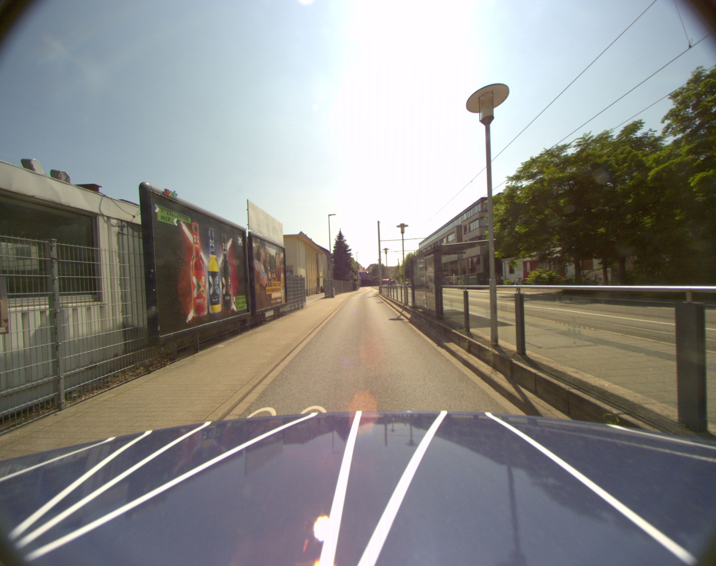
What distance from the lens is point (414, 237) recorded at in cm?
3437

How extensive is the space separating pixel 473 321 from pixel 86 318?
858cm

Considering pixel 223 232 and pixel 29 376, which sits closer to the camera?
pixel 29 376

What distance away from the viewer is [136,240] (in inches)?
189

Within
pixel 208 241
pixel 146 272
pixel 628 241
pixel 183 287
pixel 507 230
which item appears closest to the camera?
pixel 146 272

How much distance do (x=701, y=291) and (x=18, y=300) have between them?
2366 centimetres

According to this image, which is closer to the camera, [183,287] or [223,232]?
[183,287]

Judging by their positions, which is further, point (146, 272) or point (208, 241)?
point (208, 241)

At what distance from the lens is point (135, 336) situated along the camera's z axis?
462 cm

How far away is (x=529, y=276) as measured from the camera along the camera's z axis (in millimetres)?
31300

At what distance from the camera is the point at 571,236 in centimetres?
1832

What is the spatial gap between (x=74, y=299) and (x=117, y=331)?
89 centimetres

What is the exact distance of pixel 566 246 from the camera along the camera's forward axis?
1831 cm

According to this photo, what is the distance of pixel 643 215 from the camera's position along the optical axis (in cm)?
1945

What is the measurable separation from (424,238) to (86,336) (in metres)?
34.0

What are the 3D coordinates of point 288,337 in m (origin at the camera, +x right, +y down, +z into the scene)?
(-2.17, 1.60, 7.72)

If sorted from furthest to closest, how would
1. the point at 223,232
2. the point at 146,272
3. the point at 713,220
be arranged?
the point at 713,220
the point at 223,232
the point at 146,272

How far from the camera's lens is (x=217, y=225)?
639 cm

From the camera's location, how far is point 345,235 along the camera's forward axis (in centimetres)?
5205

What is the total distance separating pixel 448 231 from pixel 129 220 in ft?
231

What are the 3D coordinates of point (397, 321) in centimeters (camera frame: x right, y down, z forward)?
(163, 152, 1073)

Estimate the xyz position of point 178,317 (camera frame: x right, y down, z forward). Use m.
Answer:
(-3.59, 0.62, 4.97)

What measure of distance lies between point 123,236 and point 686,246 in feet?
72.8
